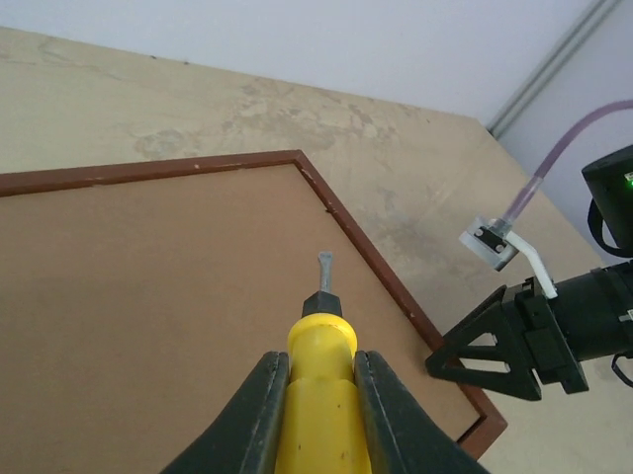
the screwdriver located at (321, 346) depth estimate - 92 millimeters
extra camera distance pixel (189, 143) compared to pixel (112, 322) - 144 millimeters
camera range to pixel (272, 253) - 339 millimeters
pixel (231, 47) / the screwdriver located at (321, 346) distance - 503 millimeters
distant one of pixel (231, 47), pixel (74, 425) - pixel (231, 47)
